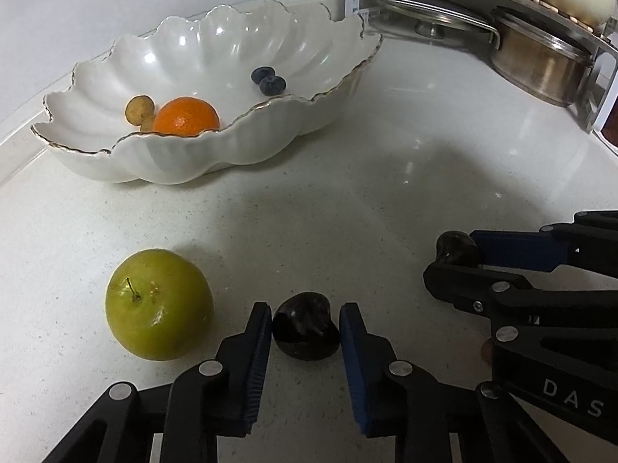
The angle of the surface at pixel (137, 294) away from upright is 75°.
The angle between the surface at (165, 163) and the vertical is 25°.
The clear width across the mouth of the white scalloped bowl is 272 mm.
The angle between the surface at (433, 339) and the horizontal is 0°.
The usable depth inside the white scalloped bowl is 62 mm.
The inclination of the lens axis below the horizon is 54°.
